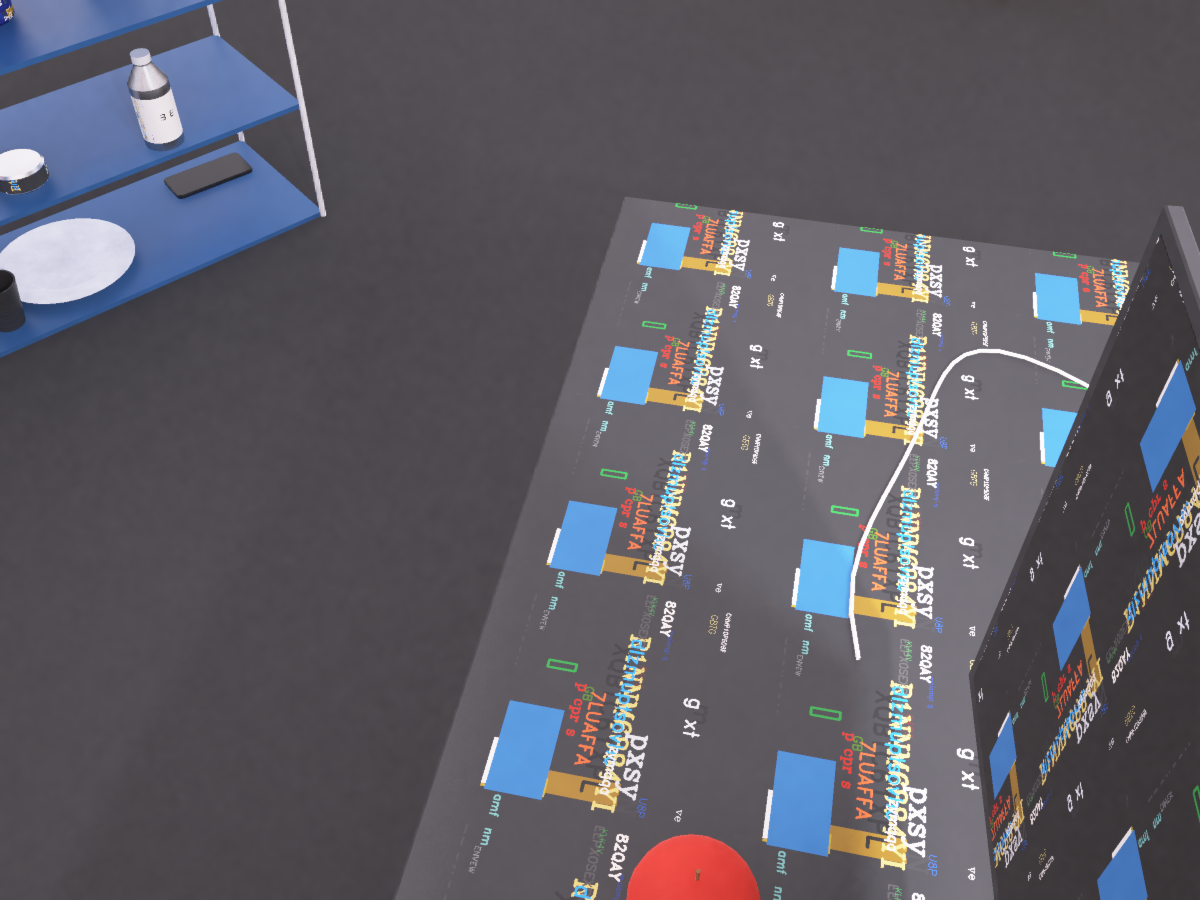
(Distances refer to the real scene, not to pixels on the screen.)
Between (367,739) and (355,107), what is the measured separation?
59.10 inches

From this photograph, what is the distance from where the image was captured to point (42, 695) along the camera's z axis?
1603 mm

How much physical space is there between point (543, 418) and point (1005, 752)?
1.332m

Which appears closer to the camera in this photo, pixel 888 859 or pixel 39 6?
pixel 888 859

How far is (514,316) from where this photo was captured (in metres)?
2.121

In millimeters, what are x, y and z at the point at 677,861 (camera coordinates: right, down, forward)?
(45, 236, 703)

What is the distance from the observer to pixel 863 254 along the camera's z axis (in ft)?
3.931

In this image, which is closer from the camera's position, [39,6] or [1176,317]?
[1176,317]

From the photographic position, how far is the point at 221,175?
7.781ft

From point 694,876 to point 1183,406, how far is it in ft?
1.252

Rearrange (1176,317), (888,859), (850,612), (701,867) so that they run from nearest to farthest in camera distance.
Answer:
1. (1176,317)
2. (701,867)
3. (888,859)
4. (850,612)

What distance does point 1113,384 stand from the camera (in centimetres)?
55.3

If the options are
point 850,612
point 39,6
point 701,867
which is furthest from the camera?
point 39,6

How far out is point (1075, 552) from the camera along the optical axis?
1.925 ft

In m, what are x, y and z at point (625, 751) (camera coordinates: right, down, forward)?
(0.017, 0.204, 0.829)

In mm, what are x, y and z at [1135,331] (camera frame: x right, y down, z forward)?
(233, -51, 531)

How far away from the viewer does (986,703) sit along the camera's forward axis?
0.726 meters

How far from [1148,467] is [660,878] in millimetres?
362

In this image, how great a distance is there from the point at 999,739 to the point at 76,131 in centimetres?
191.1

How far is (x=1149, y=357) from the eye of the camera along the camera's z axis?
513mm

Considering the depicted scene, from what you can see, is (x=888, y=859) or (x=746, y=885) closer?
(x=746, y=885)

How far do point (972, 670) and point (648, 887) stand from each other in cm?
24.4

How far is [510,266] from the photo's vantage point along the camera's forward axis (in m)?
2.214
